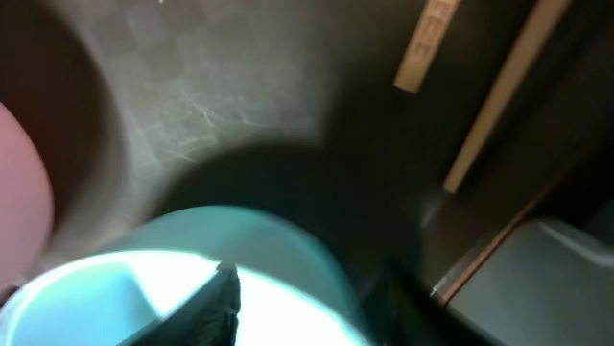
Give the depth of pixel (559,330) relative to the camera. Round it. 9 cm
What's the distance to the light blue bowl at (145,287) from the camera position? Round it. 13 cm
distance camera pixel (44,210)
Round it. 12 cm
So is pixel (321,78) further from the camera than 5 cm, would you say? Yep
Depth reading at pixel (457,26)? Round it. 9 cm
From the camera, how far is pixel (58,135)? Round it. 11 cm
